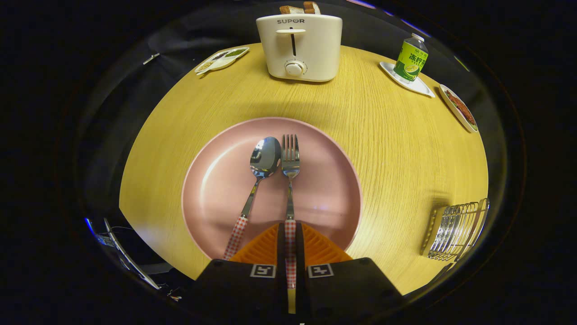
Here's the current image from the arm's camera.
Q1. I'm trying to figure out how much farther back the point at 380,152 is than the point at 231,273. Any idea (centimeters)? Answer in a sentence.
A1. Relative to the camera, the point at 380,152 is deeper than the point at 231,273 by 12.0 cm.

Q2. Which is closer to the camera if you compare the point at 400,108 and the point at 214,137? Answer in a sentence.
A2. Of the point at 400,108 and the point at 214,137, nearest the camera position is the point at 214,137.

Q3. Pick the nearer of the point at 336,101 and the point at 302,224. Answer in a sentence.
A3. For the point at 336,101 versus the point at 302,224, closer to the camera is the point at 302,224.

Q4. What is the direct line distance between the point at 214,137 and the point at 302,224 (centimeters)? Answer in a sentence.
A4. The point at 302,224 lies at a distance from the point at 214,137 of about 15.0 cm.

